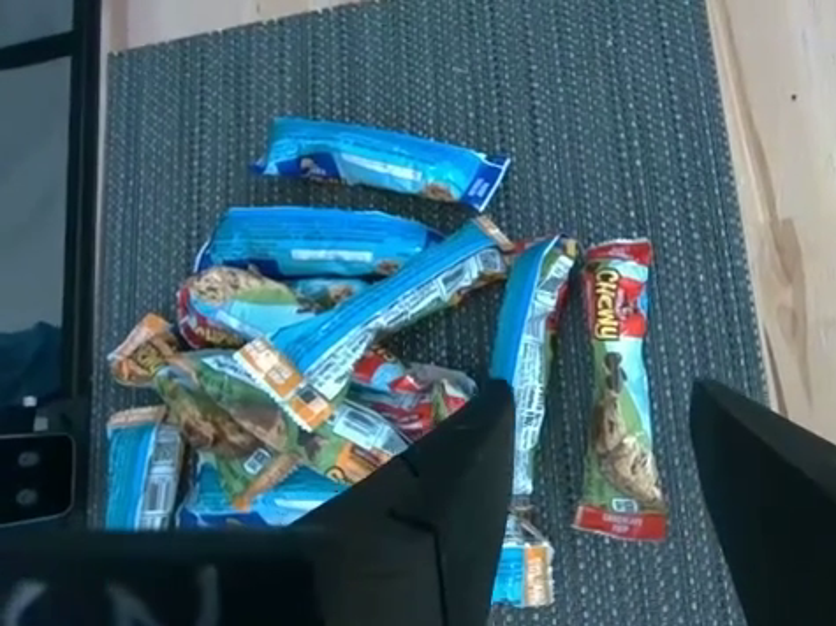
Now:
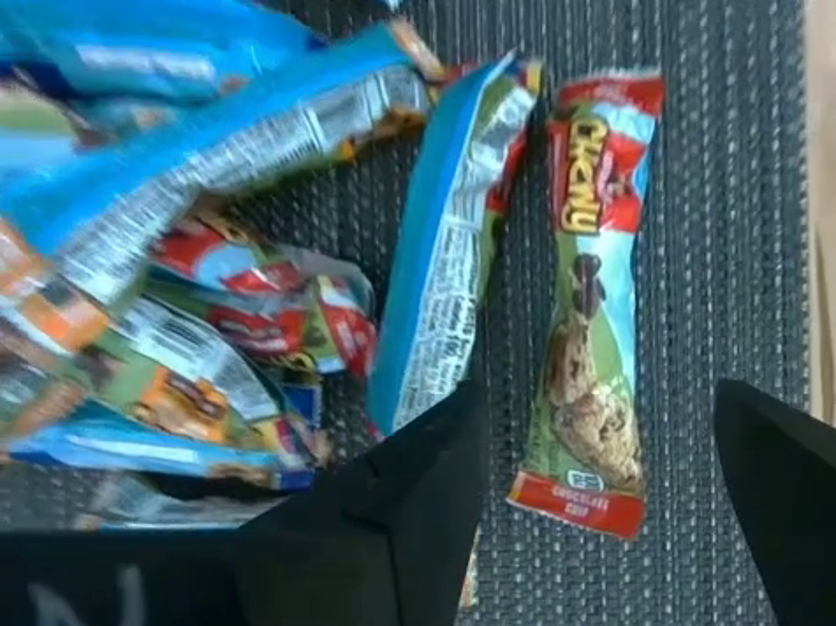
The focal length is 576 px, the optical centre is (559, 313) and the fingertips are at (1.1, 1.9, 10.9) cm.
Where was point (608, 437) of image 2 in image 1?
[637, 471]
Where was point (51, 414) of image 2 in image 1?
[272, 480]
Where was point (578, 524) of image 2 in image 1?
[622, 538]
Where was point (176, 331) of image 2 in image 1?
[358, 418]
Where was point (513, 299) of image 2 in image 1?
[566, 388]
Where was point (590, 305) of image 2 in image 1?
[617, 384]
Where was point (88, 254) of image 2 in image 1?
[325, 370]
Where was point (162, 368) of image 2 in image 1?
[349, 442]
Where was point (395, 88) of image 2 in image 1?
[485, 260]
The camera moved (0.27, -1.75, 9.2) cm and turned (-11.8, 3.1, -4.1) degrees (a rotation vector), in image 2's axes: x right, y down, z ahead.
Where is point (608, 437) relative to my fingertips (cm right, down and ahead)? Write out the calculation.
Match in image 1: (637, 471)
Lens distortion: small
With the camera's turn undone = (637, 471) rotated by (11.8, -3.1, 4.1) degrees = (596, 352)
Parallax in y = 352 - 437 = -85 px
Pixels from centre = 352 - 313 = 39 px
Depth = (focal length · move down - pixels from centre · move ahead) / parallax = (576 · (-1.75) - 39 · 9.2) / (-85) = (-1008 - 358.8) / (-85) = -1366.8 / (-85) = 16.1 cm
Right of the camera = (x - centre x) · depth / focal length = (608 - 559) · 16.1 / 576 = 1.4 cm
Down from the camera = (y - centre y) · depth / focal length = (437 - 313) · 16.1 / 576 = 3.5 cm
From the fingertips = (right, down, depth) - fingertips = (1.4, 3.5, 16.1) - (1.1, 1.9, 10.9) = (0.3, 1.6, 5.2) cm
Between the fingers? no
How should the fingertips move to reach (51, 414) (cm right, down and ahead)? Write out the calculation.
Match in image 1: (272, 480)
Lens distortion: small
With the camera's turn undone = (272, 480) rotated by (11.8, -3.1, 4.1) degrees = (236, 338)
Parallax in x = 236 - 51 = 185 px
Pixels from centre = 236 - 559 = -323 px
Depth = (focal length · move right - pixels from centre · move ahead) / parallax = (576 · 0.27 - (-323) · 9.2) / 185 = (155.52 - (-2971.6)) / 185 = 3127.12 / 185 = 16.9 cm
Right of the camera ≈ -15.1 cm
Down from the camera ≈ 3.0 cm
From the fingertips = (right, down, depth) - fingertips = (-15.1, 3.0, 16.9) - (1.1, 1.9, 10.9) = (-16.2, 1.1, 6.0) cm
Between the fingers? no
